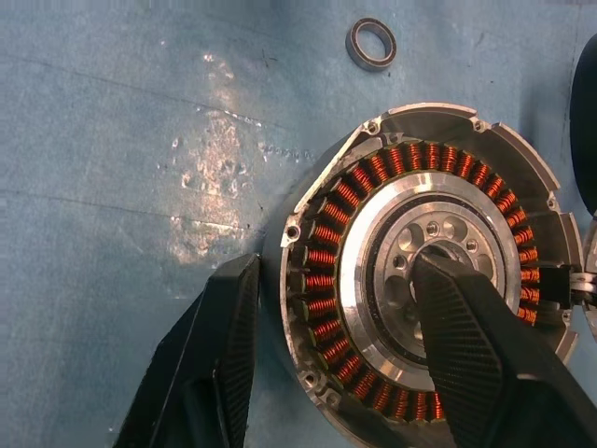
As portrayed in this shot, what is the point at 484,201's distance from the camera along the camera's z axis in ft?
0.38

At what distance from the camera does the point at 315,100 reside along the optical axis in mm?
134

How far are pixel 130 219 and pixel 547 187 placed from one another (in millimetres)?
130

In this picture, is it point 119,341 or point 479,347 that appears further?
point 119,341

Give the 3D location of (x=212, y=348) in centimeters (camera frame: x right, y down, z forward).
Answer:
(-1.4, 2.2, 6.4)

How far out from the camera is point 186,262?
11.1cm

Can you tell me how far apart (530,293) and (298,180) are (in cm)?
8.5

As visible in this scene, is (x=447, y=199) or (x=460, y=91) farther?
(x=460, y=91)

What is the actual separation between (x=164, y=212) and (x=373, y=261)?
6.3 centimetres

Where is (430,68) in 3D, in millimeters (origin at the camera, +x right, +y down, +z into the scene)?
(58, -65, 154)

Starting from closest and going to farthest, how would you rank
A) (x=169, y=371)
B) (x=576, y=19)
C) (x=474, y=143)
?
1. (x=169, y=371)
2. (x=474, y=143)
3. (x=576, y=19)

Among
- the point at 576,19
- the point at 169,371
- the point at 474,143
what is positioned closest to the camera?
the point at 169,371

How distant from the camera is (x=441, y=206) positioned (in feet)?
0.36

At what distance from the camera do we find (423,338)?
0.326ft

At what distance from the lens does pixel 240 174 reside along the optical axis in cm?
12.1

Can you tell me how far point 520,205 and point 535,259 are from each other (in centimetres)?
1.8

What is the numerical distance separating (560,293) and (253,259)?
0.320ft

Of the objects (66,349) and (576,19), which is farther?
(576,19)

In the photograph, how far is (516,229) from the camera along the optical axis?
120mm

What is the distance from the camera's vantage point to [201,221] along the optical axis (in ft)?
0.37

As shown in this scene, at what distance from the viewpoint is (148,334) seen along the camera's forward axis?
0.342ft

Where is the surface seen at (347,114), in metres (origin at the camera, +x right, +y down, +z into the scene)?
(0.020, -0.041, 0.138)
